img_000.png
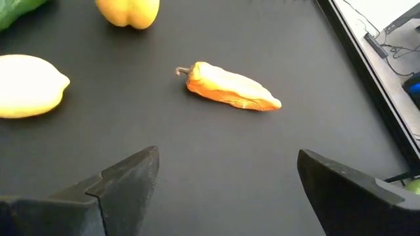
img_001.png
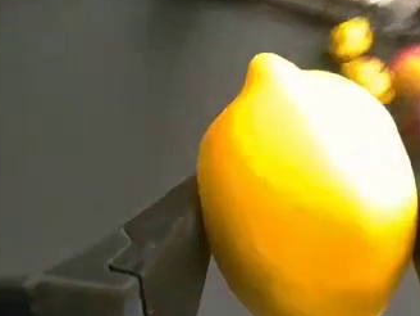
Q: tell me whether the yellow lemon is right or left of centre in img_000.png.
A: Left
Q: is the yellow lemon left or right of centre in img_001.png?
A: Right
